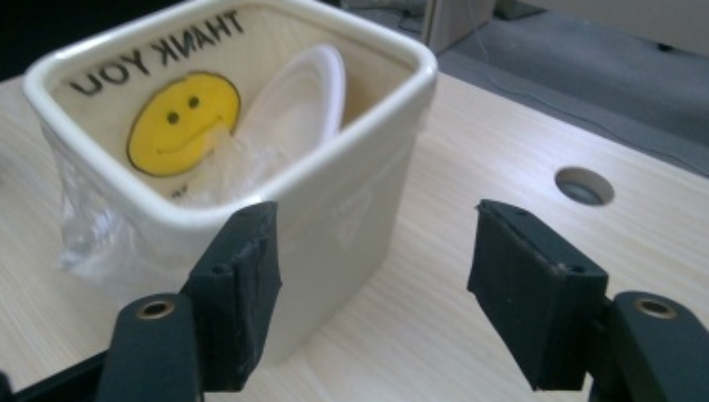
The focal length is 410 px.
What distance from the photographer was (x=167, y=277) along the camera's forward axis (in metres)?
0.164

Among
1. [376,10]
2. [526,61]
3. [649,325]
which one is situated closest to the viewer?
[649,325]

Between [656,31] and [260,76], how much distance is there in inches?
58.92

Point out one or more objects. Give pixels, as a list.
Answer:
- clear bag [93,230]

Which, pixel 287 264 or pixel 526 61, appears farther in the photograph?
pixel 526 61

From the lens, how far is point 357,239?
228mm

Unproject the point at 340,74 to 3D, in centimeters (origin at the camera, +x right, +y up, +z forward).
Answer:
(-0.7, 6.1, 20.0)

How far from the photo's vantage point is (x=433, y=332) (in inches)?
10.57

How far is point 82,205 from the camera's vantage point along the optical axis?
0.653 ft

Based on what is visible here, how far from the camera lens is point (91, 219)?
19.4 centimetres

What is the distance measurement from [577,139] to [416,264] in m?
0.239

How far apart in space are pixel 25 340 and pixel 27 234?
0.095 metres

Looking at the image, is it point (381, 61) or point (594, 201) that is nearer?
point (381, 61)

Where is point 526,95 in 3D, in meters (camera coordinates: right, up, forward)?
(0.683, 0.421, 1.669)

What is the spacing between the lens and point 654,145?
1.502m

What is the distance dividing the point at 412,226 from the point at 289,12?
179mm

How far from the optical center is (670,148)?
1490mm

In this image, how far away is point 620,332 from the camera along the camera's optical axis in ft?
0.209
